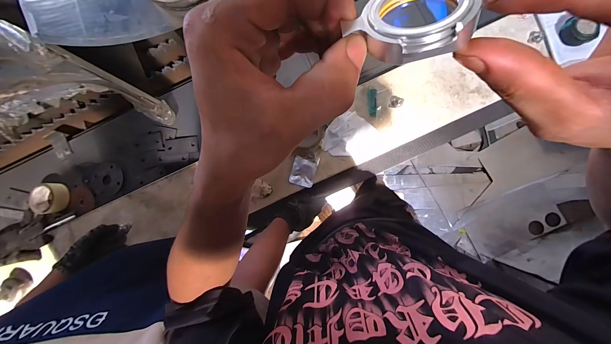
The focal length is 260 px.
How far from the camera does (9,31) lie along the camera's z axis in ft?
1.349

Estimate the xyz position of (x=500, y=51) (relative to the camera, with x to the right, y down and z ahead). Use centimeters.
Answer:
(8.0, -5.0, 10.7)

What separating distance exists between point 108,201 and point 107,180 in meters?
0.068

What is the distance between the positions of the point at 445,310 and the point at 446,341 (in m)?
0.034

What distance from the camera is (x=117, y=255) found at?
51.0 centimetres

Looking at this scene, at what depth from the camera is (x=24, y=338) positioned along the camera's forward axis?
355mm

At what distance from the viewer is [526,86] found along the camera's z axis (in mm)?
110

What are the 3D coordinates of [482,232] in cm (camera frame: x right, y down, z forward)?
(118.9, 40.8, 174.4)

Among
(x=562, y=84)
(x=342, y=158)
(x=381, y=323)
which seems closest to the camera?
(x=562, y=84)

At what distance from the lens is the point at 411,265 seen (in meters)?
0.335

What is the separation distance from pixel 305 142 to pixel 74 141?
80.3 cm

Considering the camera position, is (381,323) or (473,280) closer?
(381,323)

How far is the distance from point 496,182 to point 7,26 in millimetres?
2137

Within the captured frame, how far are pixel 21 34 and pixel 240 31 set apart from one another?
1.816 ft

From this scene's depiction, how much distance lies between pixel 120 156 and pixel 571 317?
1051 mm

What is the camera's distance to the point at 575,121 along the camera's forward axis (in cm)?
11.3

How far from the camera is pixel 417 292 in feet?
0.927

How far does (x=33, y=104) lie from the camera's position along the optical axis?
2.673ft

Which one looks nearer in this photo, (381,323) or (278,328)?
(381,323)

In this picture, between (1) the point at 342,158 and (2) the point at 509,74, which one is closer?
(2) the point at 509,74

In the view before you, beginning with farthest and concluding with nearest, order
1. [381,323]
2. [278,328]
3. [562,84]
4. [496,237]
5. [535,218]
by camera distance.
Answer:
[496,237] → [535,218] → [278,328] → [381,323] → [562,84]

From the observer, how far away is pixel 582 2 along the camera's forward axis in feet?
0.253

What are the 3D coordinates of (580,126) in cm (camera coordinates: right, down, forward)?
(12.1, -2.0, 11.3)
